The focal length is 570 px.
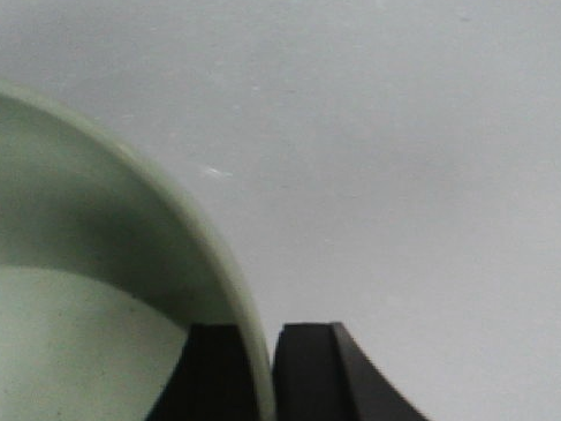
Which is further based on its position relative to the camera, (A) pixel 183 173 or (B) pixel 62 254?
(A) pixel 183 173

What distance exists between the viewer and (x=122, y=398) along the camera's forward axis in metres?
0.149

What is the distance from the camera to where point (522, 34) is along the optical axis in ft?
0.680

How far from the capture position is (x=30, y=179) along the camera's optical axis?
5.68 inches

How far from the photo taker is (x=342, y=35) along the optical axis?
0.208 meters

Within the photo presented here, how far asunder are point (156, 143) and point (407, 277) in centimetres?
10.4

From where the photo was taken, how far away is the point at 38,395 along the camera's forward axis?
0.490 feet

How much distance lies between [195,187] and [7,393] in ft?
0.300

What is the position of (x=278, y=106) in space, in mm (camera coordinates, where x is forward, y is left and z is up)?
(208, 1, 38)

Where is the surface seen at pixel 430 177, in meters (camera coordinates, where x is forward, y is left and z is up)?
(0.208, -0.054, 0.012)

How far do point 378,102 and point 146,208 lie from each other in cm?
10.1

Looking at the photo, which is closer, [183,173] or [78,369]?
[78,369]

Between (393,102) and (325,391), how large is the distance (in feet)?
0.453

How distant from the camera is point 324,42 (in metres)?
0.208

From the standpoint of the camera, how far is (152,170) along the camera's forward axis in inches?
8.08

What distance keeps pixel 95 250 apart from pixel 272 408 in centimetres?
8.0

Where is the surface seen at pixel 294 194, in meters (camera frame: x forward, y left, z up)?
(0.208, -0.005, 0.006)

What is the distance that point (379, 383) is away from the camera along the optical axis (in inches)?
3.56

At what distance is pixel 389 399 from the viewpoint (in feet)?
0.283

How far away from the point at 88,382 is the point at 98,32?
0.126m

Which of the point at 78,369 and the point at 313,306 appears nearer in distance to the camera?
the point at 78,369
